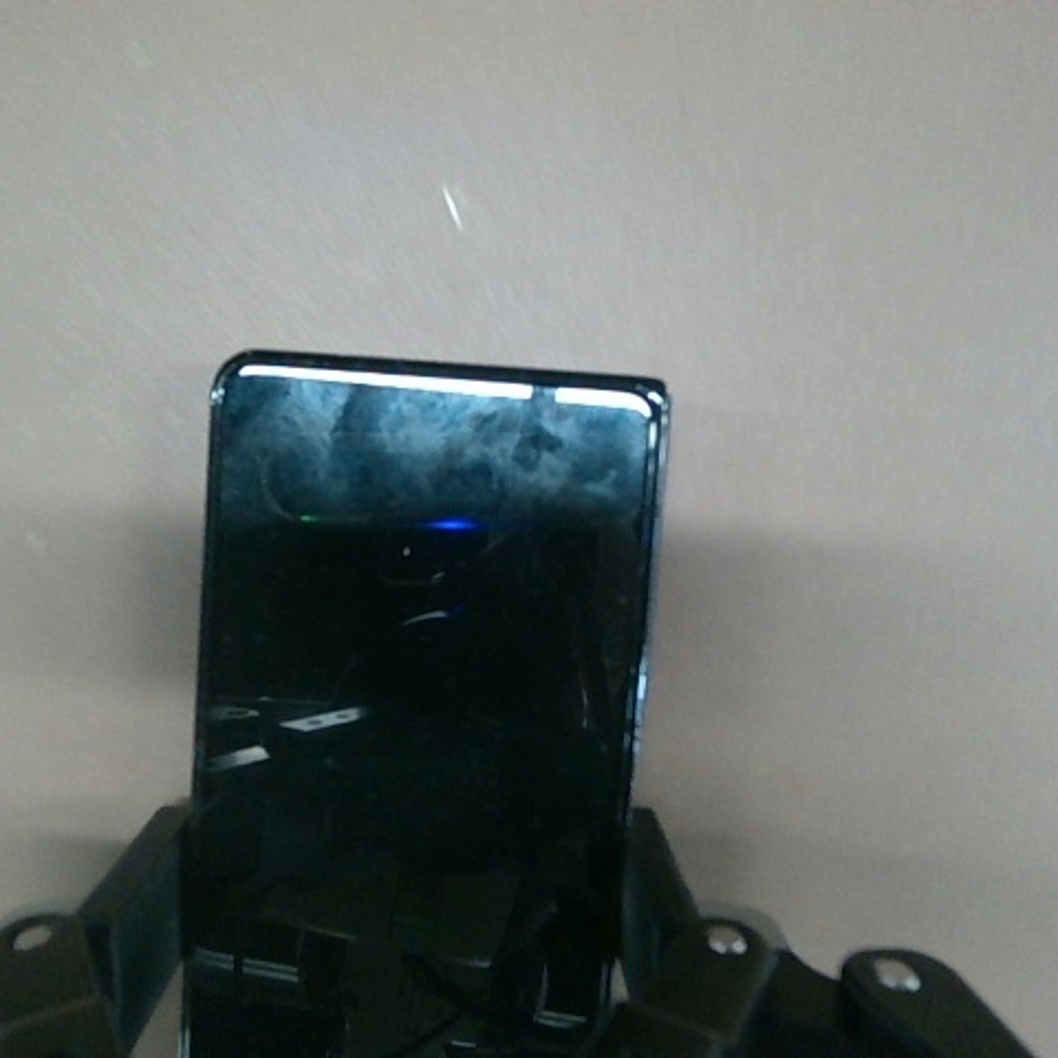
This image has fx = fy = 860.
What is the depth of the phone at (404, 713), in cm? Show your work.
Actual span ≈ 6.8 cm
Opposite edges: (199, 702), (637, 726)
Span in pixels = √((637 - 199)² + (726 - 702)²) = 439 px
Distance from the camera = focal length × actual span / span in pixels = 860 × 6.8 / 439 = 13.3 cm
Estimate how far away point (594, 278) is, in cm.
14.3
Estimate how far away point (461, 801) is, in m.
0.132
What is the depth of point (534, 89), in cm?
14.0
